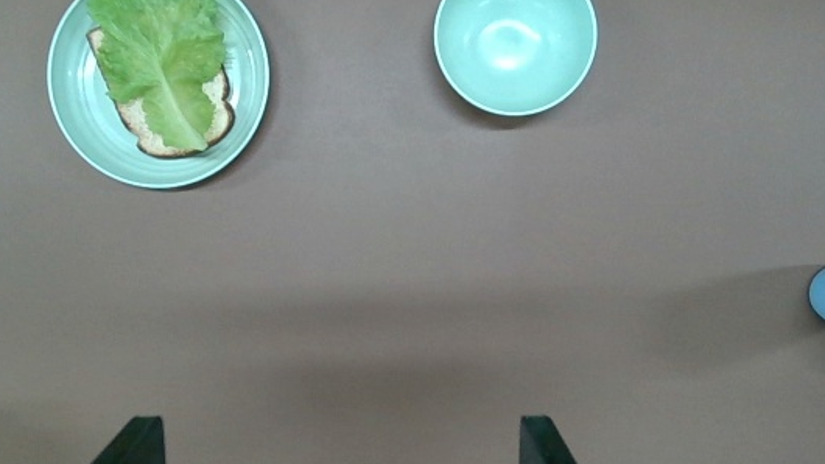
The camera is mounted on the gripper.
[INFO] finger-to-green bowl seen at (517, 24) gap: 44.8 cm.
